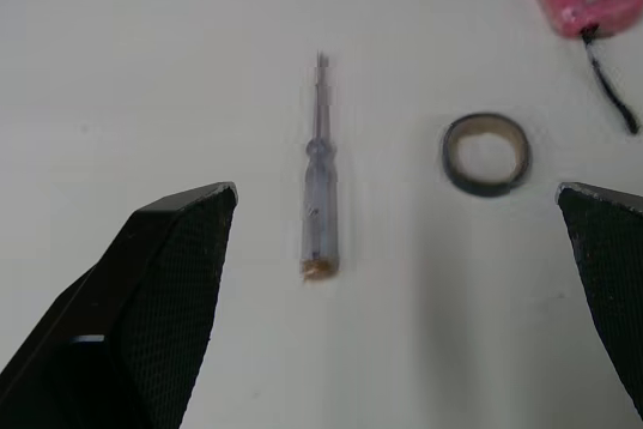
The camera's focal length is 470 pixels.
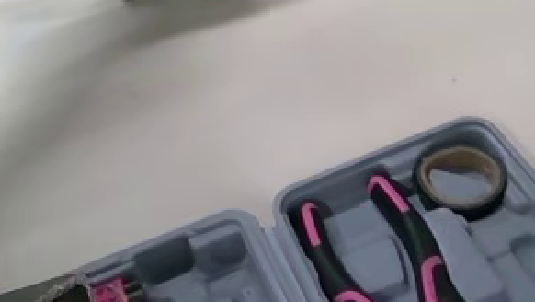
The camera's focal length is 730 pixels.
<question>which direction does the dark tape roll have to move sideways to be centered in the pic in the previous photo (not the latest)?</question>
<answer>left</answer>
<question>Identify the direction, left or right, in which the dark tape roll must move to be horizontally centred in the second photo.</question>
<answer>left</answer>
